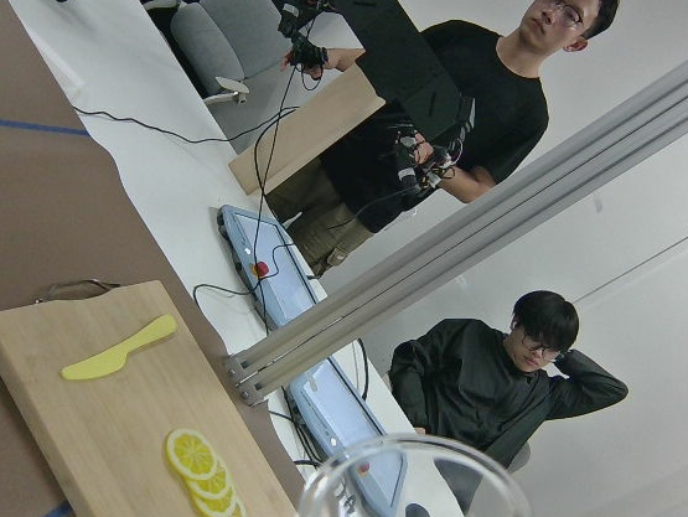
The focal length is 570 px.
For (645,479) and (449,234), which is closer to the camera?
(449,234)

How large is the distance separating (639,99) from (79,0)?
116.4cm

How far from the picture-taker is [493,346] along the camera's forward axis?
188.0 cm

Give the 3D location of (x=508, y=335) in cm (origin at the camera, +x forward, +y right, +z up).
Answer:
(190.3, 54.8, -25.6)

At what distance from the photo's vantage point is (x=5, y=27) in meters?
0.766

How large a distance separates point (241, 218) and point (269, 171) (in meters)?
0.197

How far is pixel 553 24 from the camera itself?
148.1cm

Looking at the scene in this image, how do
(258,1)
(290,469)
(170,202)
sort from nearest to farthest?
(290,469)
(170,202)
(258,1)

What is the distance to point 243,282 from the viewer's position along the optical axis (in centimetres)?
112.8

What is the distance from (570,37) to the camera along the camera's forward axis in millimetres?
1499

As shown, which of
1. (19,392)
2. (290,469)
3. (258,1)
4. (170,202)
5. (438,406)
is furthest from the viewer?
(258,1)

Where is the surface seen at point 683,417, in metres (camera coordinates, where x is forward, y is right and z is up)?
(2.414, 1.441, -0.674)

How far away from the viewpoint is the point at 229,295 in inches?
41.86

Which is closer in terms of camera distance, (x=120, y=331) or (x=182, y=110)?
(x=120, y=331)

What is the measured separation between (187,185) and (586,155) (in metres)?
0.817

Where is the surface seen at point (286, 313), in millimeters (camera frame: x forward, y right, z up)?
(1153, -114, -109)

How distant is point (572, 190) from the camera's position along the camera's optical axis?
0.599 m

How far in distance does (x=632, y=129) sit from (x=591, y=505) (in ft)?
8.137

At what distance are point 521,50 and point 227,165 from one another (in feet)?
2.865

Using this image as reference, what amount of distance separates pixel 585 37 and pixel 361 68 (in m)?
0.683

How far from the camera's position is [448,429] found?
1.723 metres

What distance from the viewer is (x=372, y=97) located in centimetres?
129.2

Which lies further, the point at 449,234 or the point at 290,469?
the point at 290,469
